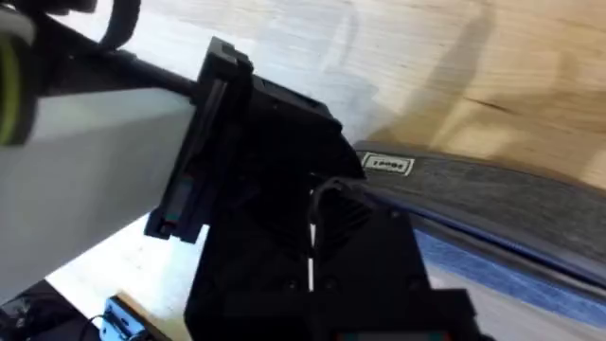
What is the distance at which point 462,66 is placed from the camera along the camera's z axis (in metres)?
0.27

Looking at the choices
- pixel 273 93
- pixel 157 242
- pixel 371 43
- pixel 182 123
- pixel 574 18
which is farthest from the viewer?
pixel 157 242

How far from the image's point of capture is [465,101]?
268mm

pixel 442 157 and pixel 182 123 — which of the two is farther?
pixel 442 157

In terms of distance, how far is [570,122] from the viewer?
23.8cm

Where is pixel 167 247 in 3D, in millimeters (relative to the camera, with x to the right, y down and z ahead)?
(-174, 102, 431)

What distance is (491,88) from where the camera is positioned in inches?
10.20

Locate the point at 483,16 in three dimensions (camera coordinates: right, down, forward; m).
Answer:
(0.132, -0.112, 0.260)

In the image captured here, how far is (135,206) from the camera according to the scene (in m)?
0.14

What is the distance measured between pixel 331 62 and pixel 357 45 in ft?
0.09

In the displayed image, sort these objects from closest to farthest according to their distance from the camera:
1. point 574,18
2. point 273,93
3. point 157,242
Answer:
point 273,93 < point 574,18 < point 157,242

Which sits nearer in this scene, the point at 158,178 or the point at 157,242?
the point at 158,178

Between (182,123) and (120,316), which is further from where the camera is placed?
(120,316)

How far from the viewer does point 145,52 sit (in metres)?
0.43

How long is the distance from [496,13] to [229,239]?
25.1 cm

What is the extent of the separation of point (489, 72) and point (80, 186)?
0.27 m

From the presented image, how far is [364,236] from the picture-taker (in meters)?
0.14

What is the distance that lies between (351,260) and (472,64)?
20.5 centimetres

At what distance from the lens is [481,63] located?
26.2cm

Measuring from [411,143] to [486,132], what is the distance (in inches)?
2.19

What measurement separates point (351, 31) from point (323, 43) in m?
0.03

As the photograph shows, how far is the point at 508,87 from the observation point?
0.25 metres

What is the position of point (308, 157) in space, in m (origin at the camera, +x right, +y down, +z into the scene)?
(0.001, -0.004, 0.181)
